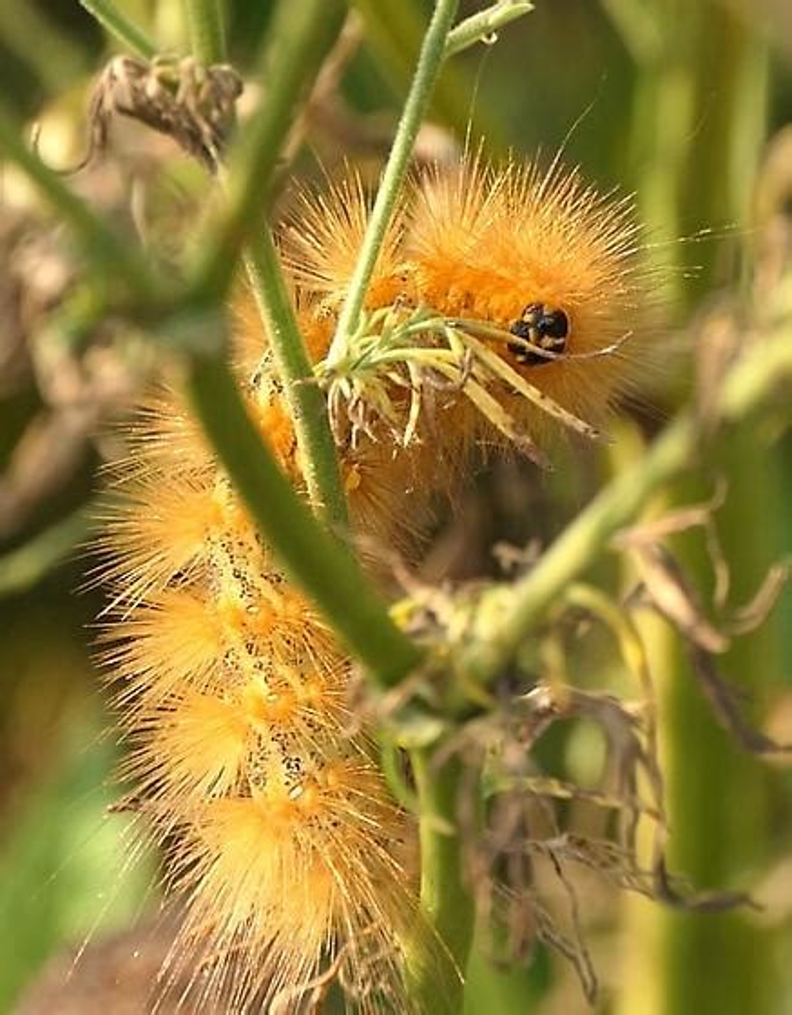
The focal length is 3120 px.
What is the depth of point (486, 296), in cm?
18.8
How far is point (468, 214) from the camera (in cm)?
19.0
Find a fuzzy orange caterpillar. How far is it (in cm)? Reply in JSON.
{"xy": [258, 646], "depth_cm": 18.1}
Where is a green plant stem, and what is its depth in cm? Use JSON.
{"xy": [296, 528], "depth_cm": 13.4}
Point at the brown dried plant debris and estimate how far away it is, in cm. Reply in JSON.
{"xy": [167, 104], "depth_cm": 14.3}
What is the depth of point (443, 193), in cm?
18.8
